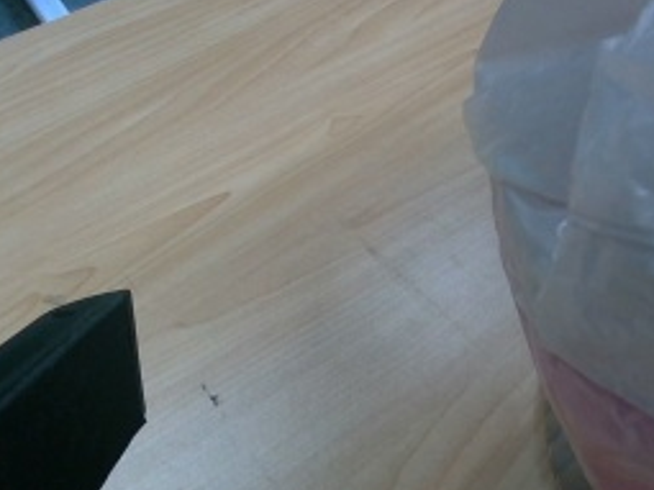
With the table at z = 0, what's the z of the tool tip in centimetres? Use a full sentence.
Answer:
To bring its tips level with the table, the hand must descend 10.7 cm.
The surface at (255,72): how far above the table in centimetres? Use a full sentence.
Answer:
Measured up from the table, the surface at (255,72) is at 0.0 cm.
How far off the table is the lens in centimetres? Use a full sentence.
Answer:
The camera is 20.8 cm above the table.
